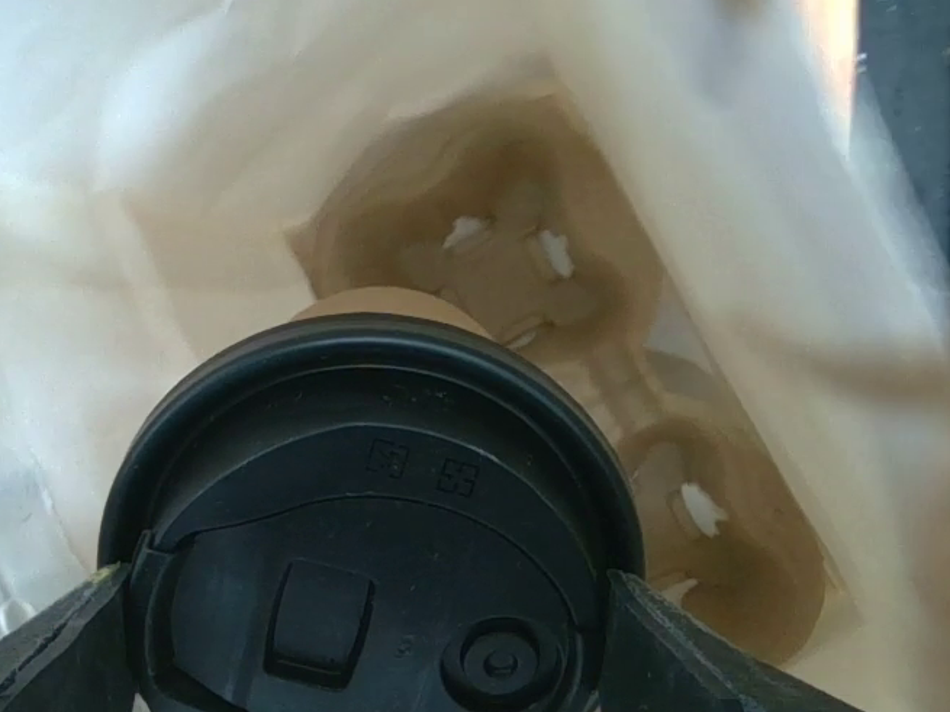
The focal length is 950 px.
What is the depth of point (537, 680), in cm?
14.3
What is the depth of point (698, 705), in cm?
10.2
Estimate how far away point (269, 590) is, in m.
0.136
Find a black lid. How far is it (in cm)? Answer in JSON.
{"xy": [373, 530], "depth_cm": 13.3}
